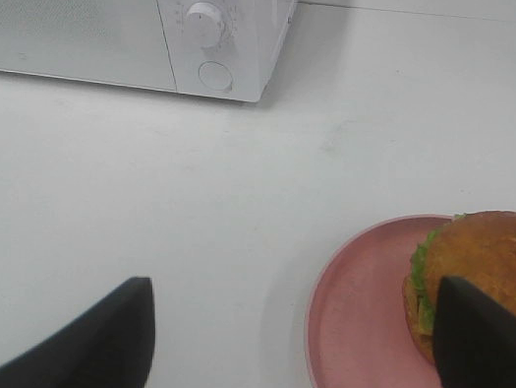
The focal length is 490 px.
Q1. tcp to the pink plate at (x=363, y=344) along the approach axis, how far
(in cm) Just the number.
A1. 19.9

Q2. side-to-side offset of the burger at (x=500, y=271) from fingertips
(in cm) Just the number. Count right as positive.
A2. 11.8

Q3. How far laterally do the gripper fingers have to travel to be aligned with the pink plate at (x=363, y=344)? (in cm) Just the number. Count right as positive.
A3. 5.6

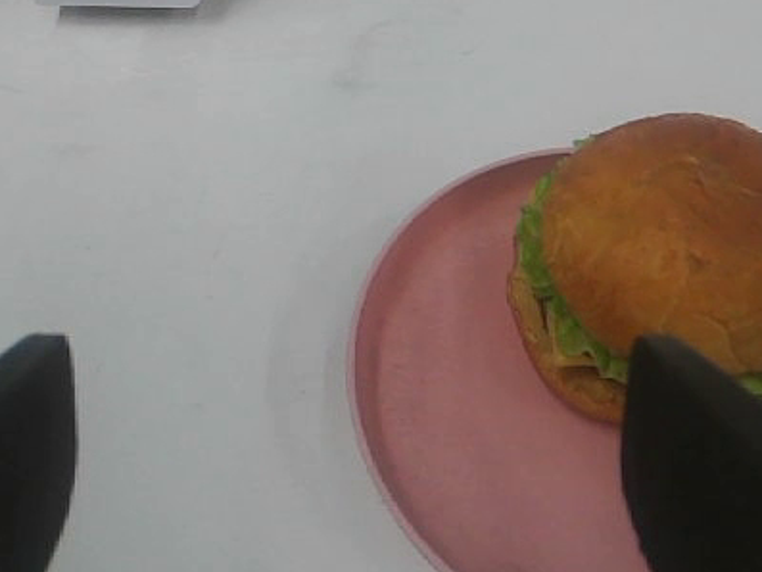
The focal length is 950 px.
Q4. tcp to the pink plate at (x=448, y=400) along the approach axis, how far
(in cm) Just the number.
A4. 21.1

Q5. side-to-side offset of the pink plate from fingertips
(in cm) Just the number. Count right as positive.
A5. 4.2

Q6. How far laterally do the gripper fingers have to travel to be aligned with the burger? (in cm) Just the number. Count right as positive.
A6. 11.0

